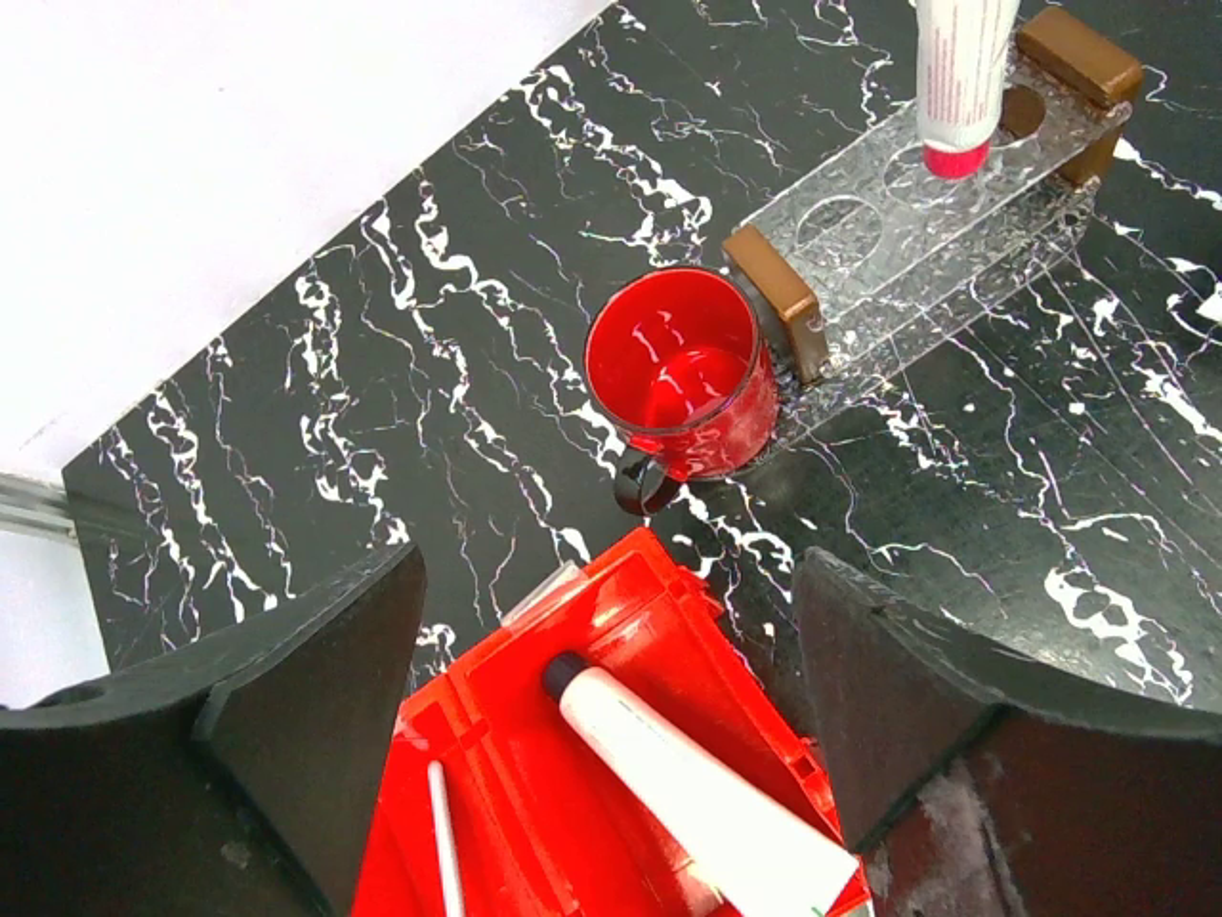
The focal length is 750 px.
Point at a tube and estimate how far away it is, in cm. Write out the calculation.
Pixel: (965, 33)
Edges: (917, 89), (1003, 89)
Apparent size = 1003 − 917 = 86 px
True size ≈ 3.1 cm
Depth = focal length × true size / apparent size = 750 × 3.1 / 86 = 27.0 cm
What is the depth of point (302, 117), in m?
0.508
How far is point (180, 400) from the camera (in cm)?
59.8
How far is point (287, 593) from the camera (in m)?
0.503
